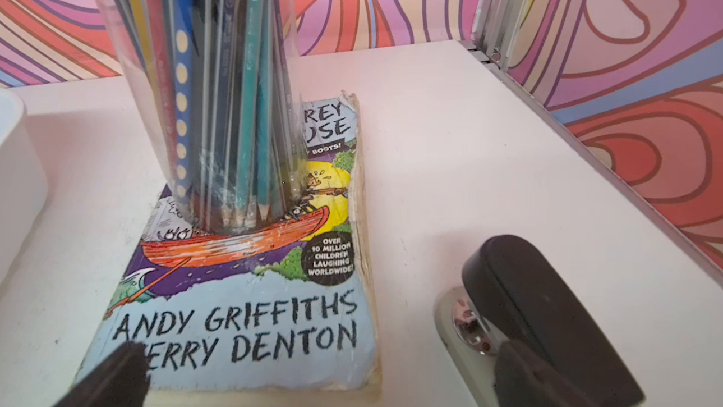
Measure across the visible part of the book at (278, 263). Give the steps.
True size: about 12.5 cm
Endpoints: (121, 277), (367, 256)
Apparent size = sqrt((367 - 121)^2 + (277 - 256)^2) = 247 px
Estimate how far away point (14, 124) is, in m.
0.22
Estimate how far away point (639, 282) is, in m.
0.21
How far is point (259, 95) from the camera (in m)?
0.17
